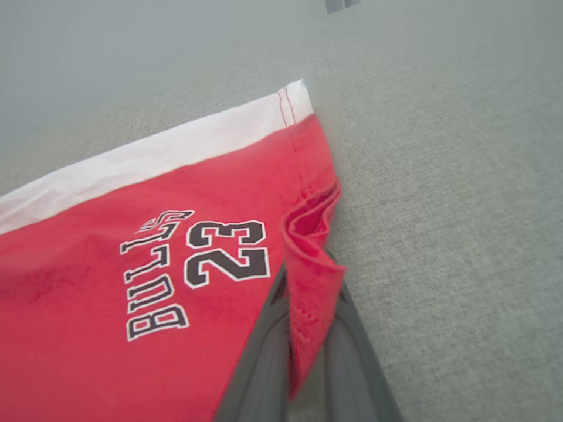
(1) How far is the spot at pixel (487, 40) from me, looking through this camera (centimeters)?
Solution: ~18.1 cm.
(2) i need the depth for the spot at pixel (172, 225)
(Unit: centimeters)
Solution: ~13.6 cm.
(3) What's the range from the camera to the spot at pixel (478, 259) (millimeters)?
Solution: ~98 mm.
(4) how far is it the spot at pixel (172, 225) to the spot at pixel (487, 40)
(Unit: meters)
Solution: ~0.220 m.
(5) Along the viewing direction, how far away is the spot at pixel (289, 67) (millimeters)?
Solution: ~246 mm.
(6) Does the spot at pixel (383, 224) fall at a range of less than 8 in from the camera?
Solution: Yes.
